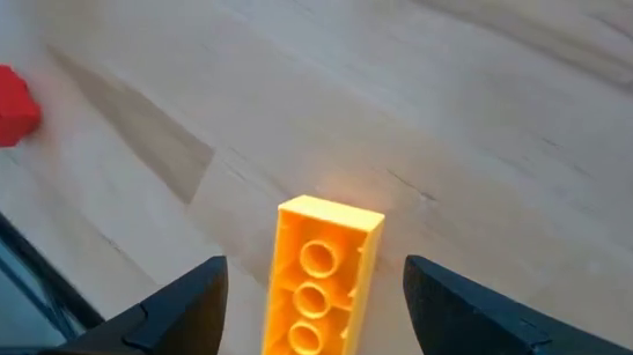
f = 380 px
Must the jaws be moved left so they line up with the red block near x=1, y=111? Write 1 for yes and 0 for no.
1
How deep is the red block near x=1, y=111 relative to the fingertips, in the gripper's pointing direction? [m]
0.097
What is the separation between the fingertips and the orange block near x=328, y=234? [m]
0.017
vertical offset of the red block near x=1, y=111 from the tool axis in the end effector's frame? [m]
up 0.035
